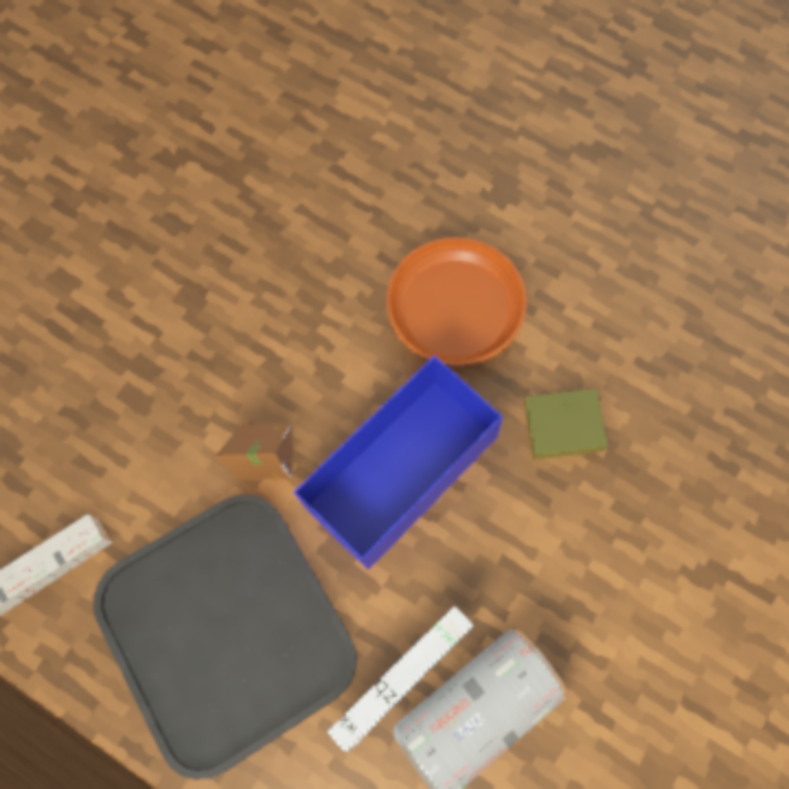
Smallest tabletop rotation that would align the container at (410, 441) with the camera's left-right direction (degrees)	45
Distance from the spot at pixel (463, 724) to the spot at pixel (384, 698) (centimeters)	6
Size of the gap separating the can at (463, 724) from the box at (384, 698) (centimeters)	1
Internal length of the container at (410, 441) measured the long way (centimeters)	16
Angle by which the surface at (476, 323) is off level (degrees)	0
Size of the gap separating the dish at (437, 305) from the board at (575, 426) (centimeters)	5
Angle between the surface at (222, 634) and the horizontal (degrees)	0
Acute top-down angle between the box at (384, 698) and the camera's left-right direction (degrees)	43
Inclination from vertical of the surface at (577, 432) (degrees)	90
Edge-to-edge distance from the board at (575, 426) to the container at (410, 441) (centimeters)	3
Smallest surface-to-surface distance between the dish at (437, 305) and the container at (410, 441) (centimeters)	1
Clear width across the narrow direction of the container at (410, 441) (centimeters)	7
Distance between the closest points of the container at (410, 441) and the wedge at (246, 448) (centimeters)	3
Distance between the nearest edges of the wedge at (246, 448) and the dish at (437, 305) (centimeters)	12
